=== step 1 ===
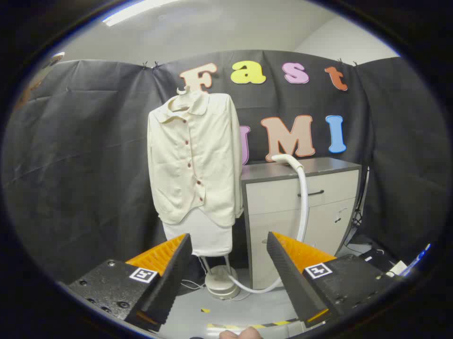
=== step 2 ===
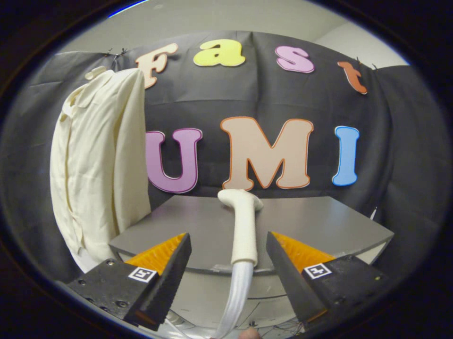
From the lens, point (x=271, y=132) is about 52.3 cm away.
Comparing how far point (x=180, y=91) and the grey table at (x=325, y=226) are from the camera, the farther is point (x=180, y=91).
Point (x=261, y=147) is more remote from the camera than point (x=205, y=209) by 16.4 cm.
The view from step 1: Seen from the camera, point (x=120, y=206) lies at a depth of 64.3 cm.
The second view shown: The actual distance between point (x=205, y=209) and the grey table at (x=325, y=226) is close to 28.5 cm.
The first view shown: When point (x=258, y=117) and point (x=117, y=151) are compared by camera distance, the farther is point (x=258, y=117).
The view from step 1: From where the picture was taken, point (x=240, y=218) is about 68.3 cm away.
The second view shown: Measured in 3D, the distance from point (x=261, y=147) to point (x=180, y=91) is 40.8 cm.
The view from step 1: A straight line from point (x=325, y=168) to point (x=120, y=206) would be 97.7 cm long.
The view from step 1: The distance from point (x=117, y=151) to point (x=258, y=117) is 84.4 cm.
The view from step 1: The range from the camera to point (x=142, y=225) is 70.9 cm.
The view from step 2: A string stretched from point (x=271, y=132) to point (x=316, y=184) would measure 28.9 cm.
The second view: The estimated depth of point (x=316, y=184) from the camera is 53.3 cm.
